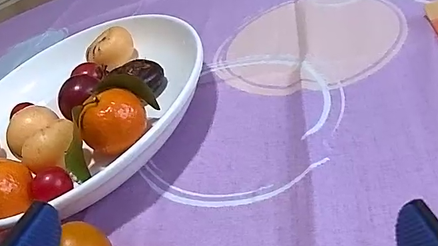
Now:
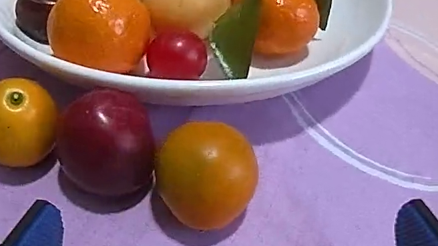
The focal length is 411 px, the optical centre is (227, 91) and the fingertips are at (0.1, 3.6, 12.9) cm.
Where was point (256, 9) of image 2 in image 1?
[82, 130]
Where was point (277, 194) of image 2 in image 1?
out of view
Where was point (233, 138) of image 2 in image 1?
[83, 229]
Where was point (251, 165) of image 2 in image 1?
[103, 243]
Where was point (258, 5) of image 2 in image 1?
[82, 127]
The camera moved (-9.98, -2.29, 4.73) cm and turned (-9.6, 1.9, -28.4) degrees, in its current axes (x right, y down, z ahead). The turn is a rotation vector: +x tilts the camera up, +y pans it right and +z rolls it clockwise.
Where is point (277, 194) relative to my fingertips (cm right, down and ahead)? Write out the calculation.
In image 1: out of view, so can't triangulate
Estimated depth ≈ 16.7 cm
Right of the camera = (x - centre x) · depth / focal length = (277 - 227) · 16.7 / 411 = 2.0 cm
Down from the camera = (y - centre y) · depth / focal length = (194 - 91) · 16.7 / 411 = 4.2 cm
Offset = (right, down, depth) - fingertips = (2.0, 4.2, 16.7) - (0.1, 3.6, 12.9) = (1.9, 0.6, 3.8) cm
Between the fingers? no
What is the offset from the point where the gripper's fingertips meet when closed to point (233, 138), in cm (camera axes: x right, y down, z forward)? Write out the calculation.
In image 1: (83, 229)
Lens distortion: too large to triangulate
Estimated depth ≈ 14.4 cm
Right of the camera = (x - centre x) · depth / focal length = (233 - 227) · 14.4 / 411 = 0.2 cm
Down from the camera = (y - centre y) · depth / focal length = (138 - 91) · 14.4 / 411 = 1.6 cm
Offset = (right, down, depth) - fingertips = (0.2, 1.6, 14.4) - (0.1, 3.6, 12.9) = (0.1, -2.0, 1.5) cm
Between the fingers? no
